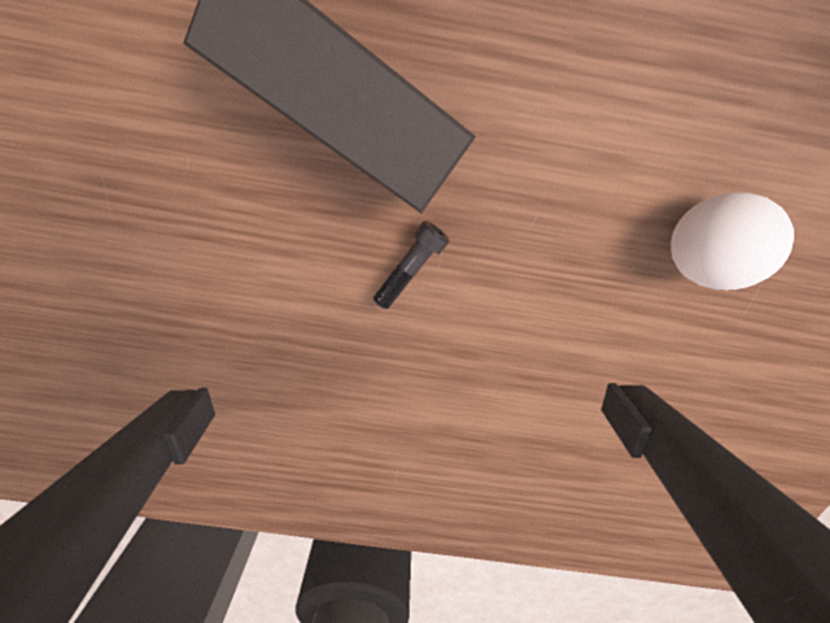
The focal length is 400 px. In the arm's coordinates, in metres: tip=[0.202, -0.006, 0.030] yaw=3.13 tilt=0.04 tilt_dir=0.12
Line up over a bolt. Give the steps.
Bolt: at (411, 262)
Spot straight below the gripper: (417, 268)
Error right in the image ~ -0.002 m
Error up in the image ~ 0.004 m
Image right, in the arm's axes = (cos(yaw), sin(yaw)) = (cos(3.13), sin(3.13)) = (-1.000, 0.012)
Image up, in the arm's axes = (-sin(yaw), cos(yaw)) = (-0.012, -1.000)
Move = error right * image right + error up * image up = -0.002 * (-1.000, 0.012) + 0.004 * (-0.012, -1.000) = (0.002, -0.004) m
New position = tip + move = (0.202, -0.006) + (0.002, -0.004) = (0.204, -0.010) m
Distance to move = sqrt(0.002**2 + (-0.004)**2) = 0.004 m
Lined up before the move (within 0.02 m)? 0.004 < 0.02, so yes
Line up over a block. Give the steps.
Block: at (332, 91)
Spot straight below the gripper: (417, 268)
Error right in the image ~ -0.025 m
Error up in the image ~ 0.071 m
Image right, in the arm's axes = (cos(yaw), sin(yaw)) = (cos(3.13), sin(3.13)) = (-1.000, 0.012)
Image up, in the arm's axes = (-sin(yaw), cos(yaw)) = (-0.012, -1.000)
Move = error right * image right + error up * image up = -0.025 * (-1.000, 0.012) + 0.071 * (-0.012, -1.000) = (0.024, -0.071) m
New position = tip + move = (0.202, -0.006) + (0.024, -0.071) = (0.226, -0.077) m
Distance to move = sqrt(0.024**2 + (-0.071)**2) = 0.075 m
Lined up before the move (within 0.02 m)? 0.075 >= 0.02, so no
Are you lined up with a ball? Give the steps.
Ball: at (732, 240)
Spot straight below the gripper: (417, 268)
Error right in the image ~ 0.120 m
Error up in the image ~ 0.021 m
Image right, in the arm's axes = (cos(yaw), sin(yaw)) = (cos(3.13), sin(3.13)) = (-1.000, 0.012)
Image up, in the arm's axes = (-sin(yaw), cos(yaw)) = (-0.012, -1.000)
Move = error right * image right + error up * image up = 0.120 * (-1.000, 0.012) + 0.021 * (-0.012, -1.000) = (-0.120, -0.020) m
New position = tip + move = (0.202, -0.006) + (-0.120, -0.020) = (0.082, -0.026) m
Distance to move = sqrt((-0.120)**2 + (-0.020)**2) = 0.122 m
Lined up (within 0.02 m)? 0.122 >= 0.02, so no
